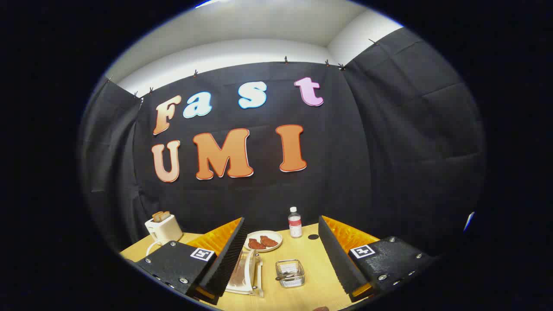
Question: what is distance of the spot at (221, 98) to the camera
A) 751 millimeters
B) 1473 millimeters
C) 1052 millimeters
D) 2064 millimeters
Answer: A) 751 millimeters

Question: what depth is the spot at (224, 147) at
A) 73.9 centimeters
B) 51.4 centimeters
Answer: A) 73.9 centimeters

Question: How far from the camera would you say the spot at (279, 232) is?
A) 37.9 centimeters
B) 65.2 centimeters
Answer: B) 65.2 centimeters

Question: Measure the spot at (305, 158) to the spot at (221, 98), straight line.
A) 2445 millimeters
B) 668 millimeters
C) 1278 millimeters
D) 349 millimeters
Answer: B) 668 millimeters

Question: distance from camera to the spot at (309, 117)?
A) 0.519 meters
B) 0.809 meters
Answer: B) 0.809 meters

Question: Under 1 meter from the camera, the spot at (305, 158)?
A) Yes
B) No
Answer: A) Yes

